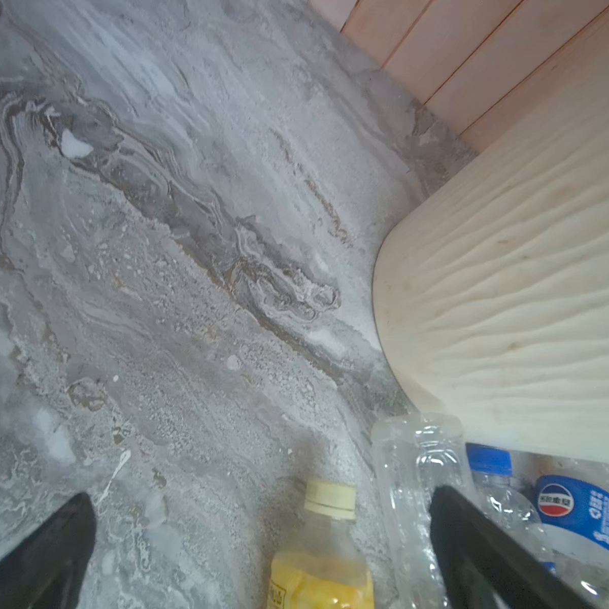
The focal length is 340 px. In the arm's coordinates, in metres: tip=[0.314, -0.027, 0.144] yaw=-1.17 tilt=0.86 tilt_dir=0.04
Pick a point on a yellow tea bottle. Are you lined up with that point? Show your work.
Yellow tea bottle: at (320, 572)
Spot straight below the gripper: (177, 472)
Error right in the image ≈ 0.070 m
Error up in the image ≈ -0.045 m
Image right, in the arm's axes = (cos(yaw), sin(yaw)) = (cos(-1.17), sin(-1.17)) = (0.390, -0.921)
Image up, in the arm's axes = (-sin(yaw), cos(yaw)) = (0.921, 0.390)
Move = error right * image right + error up * image up = 0.070 * (0.390, -0.921) + (-0.045) * (0.921, 0.390) = (-0.014, -0.082) m
Target = tip + move = (0.314, -0.027) + (-0.014, -0.082) = (0.300, -0.109) m
Distance to move = sqrt((-0.014)^2 + (-0.082)^2) = 0.083 m
Lined up (within 0.02 m)? 0.083 >= 0.02, so no
